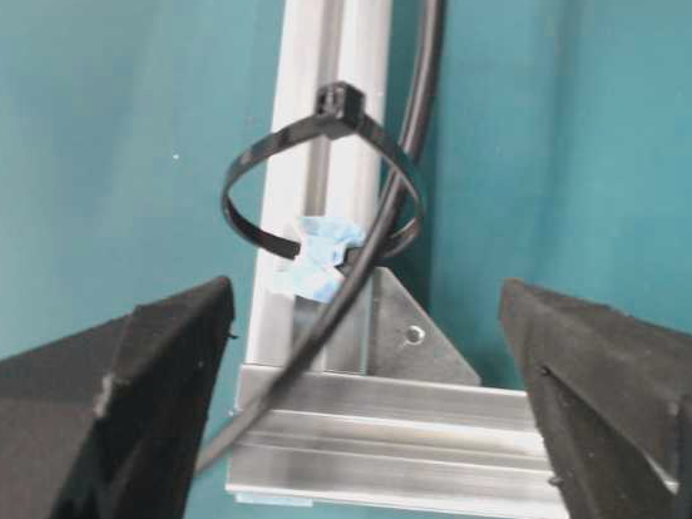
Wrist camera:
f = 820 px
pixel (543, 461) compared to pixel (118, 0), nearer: Pixel (543, 461)
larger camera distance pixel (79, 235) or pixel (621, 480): Pixel (79, 235)
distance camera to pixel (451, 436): 0.199 m
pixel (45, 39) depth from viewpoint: 0.253 m
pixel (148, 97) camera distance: 0.251 m
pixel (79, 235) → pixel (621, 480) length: 0.169 m
